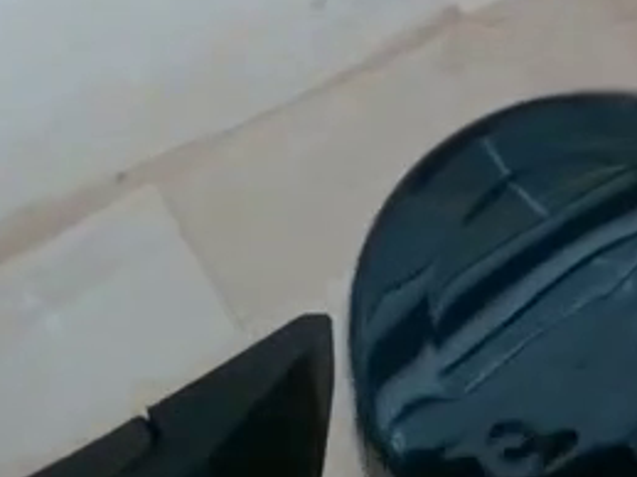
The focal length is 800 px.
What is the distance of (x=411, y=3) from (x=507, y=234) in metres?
0.153

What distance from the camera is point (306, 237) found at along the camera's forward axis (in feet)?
0.625

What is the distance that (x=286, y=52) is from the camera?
21.3 centimetres

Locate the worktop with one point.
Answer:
(30, 72)

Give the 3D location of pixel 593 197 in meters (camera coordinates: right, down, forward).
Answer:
(0.026, -0.004, 0.073)

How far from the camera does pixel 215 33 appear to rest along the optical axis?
219mm

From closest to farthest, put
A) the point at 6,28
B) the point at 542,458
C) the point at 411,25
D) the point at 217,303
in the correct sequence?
the point at 542,458 → the point at 217,303 → the point at 411,25 → the point at 6,28

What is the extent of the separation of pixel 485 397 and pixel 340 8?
16.6 cm

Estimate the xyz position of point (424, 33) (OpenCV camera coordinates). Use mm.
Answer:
(28, -55, 209)

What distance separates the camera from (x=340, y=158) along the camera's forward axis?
0.648 ft

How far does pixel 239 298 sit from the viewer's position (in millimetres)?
187

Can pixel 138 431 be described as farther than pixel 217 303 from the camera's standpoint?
No

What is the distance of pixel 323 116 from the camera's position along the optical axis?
0.203 meters

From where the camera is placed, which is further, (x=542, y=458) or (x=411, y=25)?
(x=411, y=25)

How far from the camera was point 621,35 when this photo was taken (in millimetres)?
198

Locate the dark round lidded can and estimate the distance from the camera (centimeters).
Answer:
(623,352), 6.7 centimeters

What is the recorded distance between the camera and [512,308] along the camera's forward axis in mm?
71

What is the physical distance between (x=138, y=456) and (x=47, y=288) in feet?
0.441
